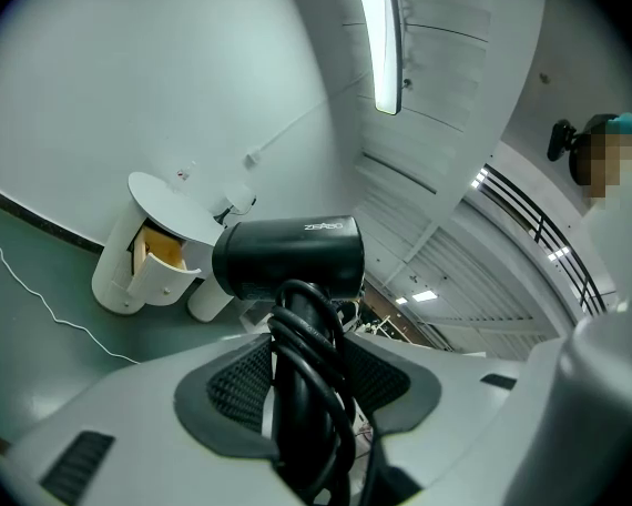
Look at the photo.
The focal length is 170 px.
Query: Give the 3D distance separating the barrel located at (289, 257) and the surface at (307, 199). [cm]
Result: Approx. 197.7 centimetres.
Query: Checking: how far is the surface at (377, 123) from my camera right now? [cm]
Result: Approx. 151.4 centimetres.
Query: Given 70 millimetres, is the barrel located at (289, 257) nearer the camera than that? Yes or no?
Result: No.
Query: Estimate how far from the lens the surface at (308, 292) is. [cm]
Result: Approx. 11.5 centimetres.
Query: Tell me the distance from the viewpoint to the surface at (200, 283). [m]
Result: Approx. 1.567 metres.
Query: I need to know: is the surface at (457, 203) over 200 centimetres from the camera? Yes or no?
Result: No.
